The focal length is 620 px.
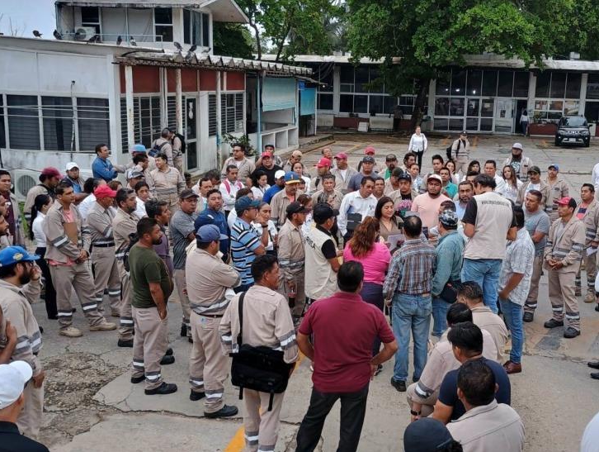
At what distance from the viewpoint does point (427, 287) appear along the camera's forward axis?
6.15 metres

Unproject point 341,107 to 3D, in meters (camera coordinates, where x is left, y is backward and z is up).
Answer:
(-2.65, -39.32, 7.56)

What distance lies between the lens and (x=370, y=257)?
6352 millimetres

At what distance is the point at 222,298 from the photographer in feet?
18.7

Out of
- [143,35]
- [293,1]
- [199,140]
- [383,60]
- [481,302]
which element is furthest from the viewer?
[383,60]

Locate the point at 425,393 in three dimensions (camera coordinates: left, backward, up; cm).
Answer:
(-91, -445, -121)

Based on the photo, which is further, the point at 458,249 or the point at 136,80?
the point at 136,80

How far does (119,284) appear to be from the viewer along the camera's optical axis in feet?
27.3

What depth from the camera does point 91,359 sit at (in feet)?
23.0

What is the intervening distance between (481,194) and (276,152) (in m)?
18.7

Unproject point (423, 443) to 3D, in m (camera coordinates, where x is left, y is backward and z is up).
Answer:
(-0.54, -2.69, -0.95)

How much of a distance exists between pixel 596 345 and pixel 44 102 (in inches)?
491

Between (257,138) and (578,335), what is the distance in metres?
17.2

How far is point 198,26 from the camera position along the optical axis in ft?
80.7

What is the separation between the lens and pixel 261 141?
78.8 feet

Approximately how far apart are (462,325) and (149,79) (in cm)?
1357

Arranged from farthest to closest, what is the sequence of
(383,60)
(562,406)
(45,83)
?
(383,60)
(45,83)
(562,406)

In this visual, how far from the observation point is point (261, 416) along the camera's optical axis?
4862 mm

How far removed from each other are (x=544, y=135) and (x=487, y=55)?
5678mm

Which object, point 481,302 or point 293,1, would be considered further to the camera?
point 293,1

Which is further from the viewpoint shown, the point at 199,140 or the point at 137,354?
the point at 199,140

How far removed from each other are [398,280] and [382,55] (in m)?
27.8

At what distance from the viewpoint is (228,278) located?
220 inches
